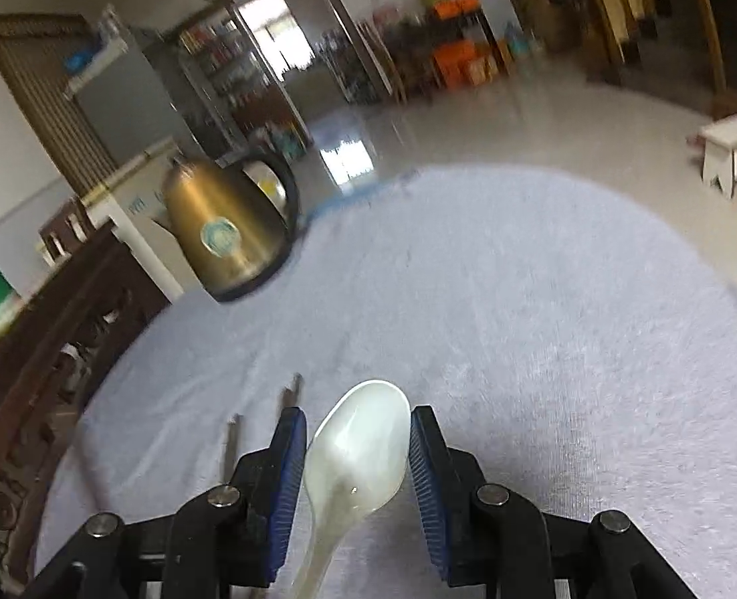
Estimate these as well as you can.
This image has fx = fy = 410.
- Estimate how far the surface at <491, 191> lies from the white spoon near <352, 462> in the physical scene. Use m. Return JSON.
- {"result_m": 0.47}
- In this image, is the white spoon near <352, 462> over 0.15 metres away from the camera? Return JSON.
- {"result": false}
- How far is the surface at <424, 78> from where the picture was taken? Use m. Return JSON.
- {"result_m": 3.70}
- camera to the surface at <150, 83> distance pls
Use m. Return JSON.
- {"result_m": 2.23}
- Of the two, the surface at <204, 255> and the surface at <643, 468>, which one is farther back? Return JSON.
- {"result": "surface at <204, 255>"}
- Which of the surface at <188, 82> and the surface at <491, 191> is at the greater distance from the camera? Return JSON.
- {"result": "surface at <188, 82>"}
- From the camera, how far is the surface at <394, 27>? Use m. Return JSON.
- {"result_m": 3.32}
